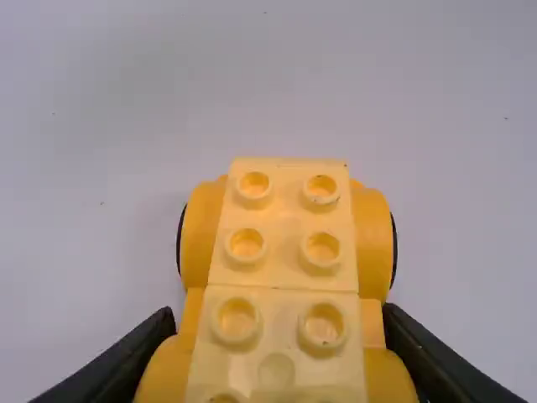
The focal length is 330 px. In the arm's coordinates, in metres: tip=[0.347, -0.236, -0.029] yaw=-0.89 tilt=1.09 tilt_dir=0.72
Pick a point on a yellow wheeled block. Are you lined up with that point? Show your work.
Yellow wheeled block: at (286, 272)
Spot straight below the gripper: (277, 323)
Error right in the image ≈ 0.004 m
Error up in the image ≈ 0.002 m
Image right, in the arm's axes = (cos(yaw), sin(yaw)) = (cos(-0.89), sin(-0.89)) = (0.629, -0.777)
Image up, in the arm's axes = (-sin(yaw), cos(yaw)) = (0.777, 0.629)
Move = error right · image right + error up · image up = 0.004 · (0.629, -0.777) + 0.002 · (0.777, 0.629) = (0.004, -0.002) m
Target = tip + move = (0.347, -0.236) + (0.004, -0.002) = (0.351, -0.238) m
Length of the move = √(0.004² + (-0.002)²) = 0.004 m
Lined up (within 0.02 m)? 0.004 < 0.02, so yes
